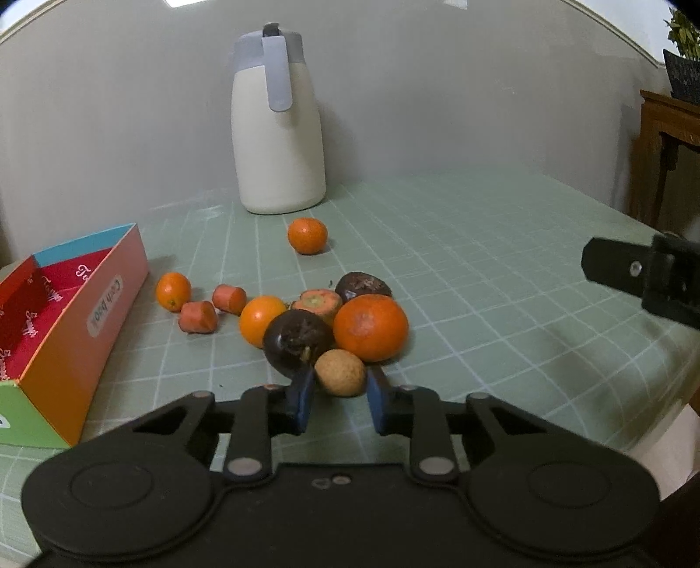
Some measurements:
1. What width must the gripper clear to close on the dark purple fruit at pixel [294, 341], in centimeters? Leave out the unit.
3.7
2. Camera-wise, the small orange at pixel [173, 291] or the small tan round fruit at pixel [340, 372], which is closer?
small tan round fruit
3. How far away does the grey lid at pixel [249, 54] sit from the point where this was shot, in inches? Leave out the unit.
12.8
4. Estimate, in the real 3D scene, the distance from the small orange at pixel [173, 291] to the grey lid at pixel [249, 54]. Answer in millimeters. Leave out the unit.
323
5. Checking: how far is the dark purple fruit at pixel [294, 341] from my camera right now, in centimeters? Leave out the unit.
16.8
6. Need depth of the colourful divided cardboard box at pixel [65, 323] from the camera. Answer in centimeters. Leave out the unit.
14.7
